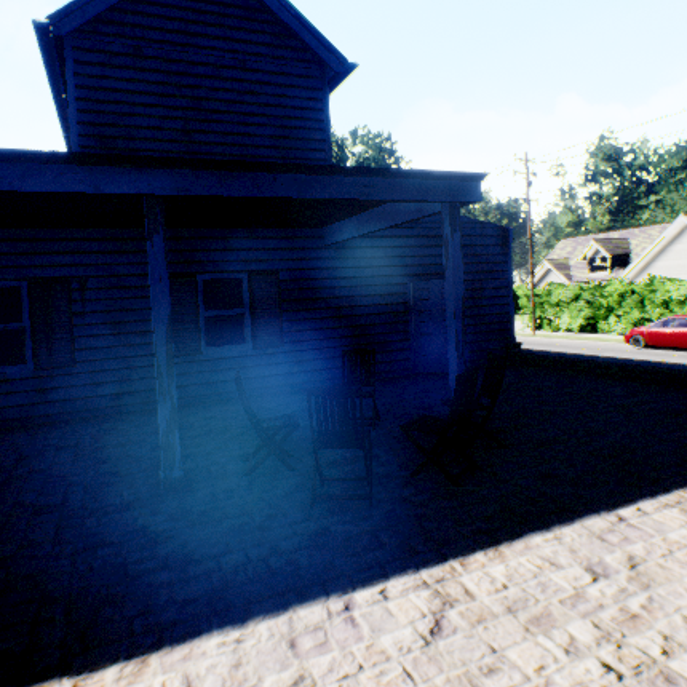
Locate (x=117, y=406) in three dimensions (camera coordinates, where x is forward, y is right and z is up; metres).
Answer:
(9.69, -4.32, -1.17)

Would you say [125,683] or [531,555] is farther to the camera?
[531,555]

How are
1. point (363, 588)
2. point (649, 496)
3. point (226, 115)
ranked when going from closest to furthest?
point (363, 588) → point (649, 496) → point (226, 115)

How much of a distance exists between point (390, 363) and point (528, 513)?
765 centimetres

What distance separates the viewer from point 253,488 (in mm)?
5494

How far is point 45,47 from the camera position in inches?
343

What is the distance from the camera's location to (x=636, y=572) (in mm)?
3614

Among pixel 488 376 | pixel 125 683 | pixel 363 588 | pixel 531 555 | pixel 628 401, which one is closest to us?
pixel 125 683

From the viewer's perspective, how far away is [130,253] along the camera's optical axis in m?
9.58

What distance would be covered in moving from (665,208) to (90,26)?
87951 mm

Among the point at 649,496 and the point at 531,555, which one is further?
the point at 649,496

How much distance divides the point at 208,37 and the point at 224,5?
0.79 m

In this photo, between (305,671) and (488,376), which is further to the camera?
(488,376)

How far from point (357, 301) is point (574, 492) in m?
7.36

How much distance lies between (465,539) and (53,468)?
17.0 feet

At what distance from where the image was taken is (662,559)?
148 inches

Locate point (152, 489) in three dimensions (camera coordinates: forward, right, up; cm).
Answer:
(559, -208, -156)

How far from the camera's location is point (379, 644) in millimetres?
3012

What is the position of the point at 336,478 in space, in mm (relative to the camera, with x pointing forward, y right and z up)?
(5383, -89, -1373)

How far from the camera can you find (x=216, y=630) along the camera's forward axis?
3.20 m

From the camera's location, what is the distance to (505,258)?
1342 centimetres

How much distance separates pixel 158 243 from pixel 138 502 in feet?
8.82

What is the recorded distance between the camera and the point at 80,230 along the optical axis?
9.19 meters
